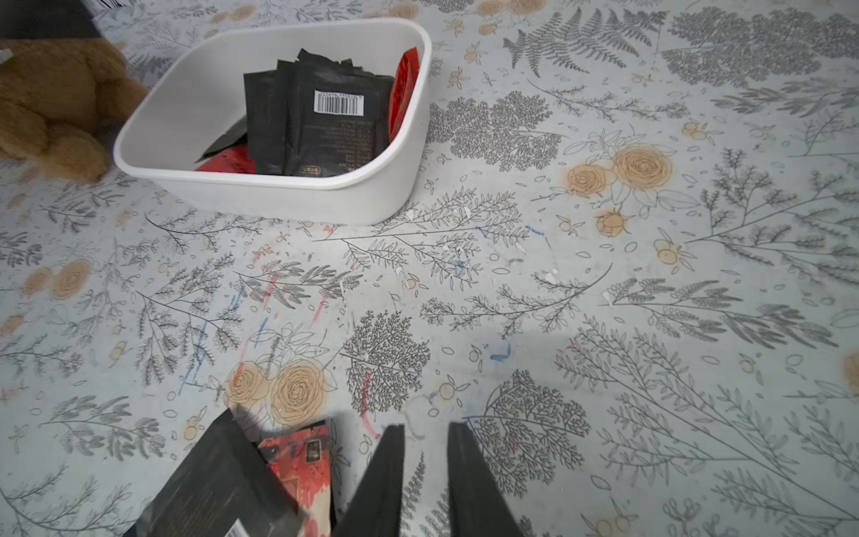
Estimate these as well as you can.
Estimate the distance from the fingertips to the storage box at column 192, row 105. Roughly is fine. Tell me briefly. 35 cm away.
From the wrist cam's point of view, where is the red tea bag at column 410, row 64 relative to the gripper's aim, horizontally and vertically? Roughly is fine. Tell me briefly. About 1 cm to the left and 12 cm up.
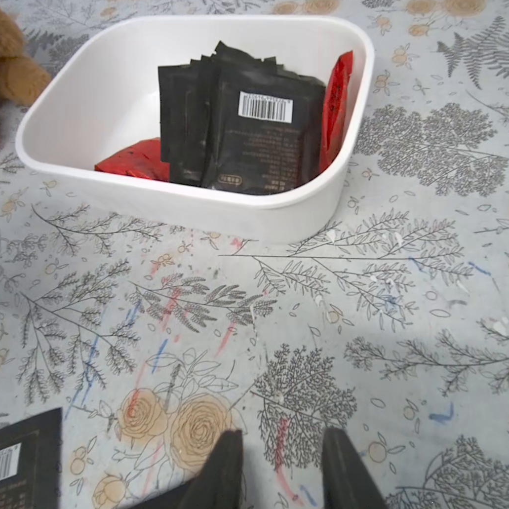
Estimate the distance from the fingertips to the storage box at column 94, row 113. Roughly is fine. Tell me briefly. 31 cm away.
